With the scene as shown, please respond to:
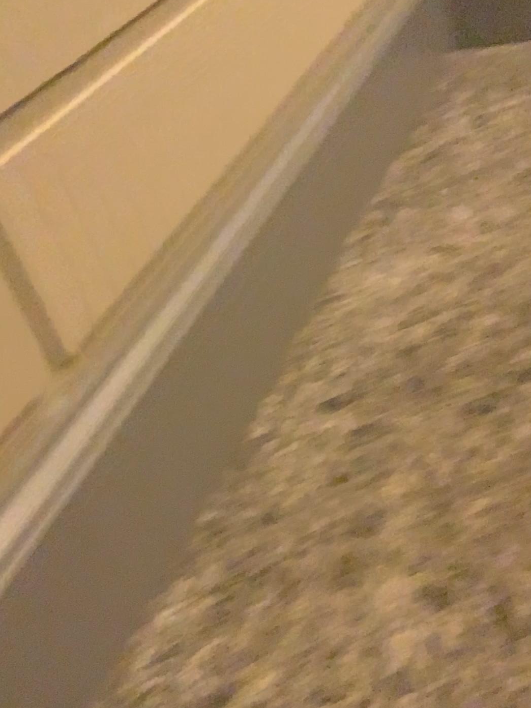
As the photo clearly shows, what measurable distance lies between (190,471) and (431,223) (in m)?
0.87

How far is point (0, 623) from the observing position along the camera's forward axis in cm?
89

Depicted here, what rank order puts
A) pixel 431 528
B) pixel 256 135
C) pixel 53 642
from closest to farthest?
pixel 53 642 < pixel 431 528 < pixel 256 135

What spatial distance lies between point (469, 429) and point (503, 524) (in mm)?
194

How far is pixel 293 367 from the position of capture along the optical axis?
1.48m

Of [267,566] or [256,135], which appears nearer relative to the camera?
[267,566]

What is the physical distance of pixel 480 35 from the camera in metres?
2.55

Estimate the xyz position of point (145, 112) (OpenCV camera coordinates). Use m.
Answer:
(-0.17, -0.35, 1.15)

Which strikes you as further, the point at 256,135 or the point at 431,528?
the point at 256,135

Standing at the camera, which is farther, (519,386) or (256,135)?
(256,135)

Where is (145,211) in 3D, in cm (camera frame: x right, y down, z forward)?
(-17, -20, 116)

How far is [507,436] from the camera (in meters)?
1.22

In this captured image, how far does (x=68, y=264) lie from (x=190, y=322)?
9.3 inches

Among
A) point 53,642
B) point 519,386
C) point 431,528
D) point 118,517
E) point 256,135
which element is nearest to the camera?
point 53,642

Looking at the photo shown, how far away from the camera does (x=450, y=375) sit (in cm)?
137

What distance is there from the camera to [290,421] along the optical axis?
1.37 metres

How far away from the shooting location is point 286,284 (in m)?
1.48

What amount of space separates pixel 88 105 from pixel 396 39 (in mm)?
1256

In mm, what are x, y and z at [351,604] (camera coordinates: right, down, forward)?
(111, 325, 1063)

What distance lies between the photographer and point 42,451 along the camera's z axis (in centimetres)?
101

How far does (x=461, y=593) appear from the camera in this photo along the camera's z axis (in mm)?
1038

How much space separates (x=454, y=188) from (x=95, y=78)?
105 cm

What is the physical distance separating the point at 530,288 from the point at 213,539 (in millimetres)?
743
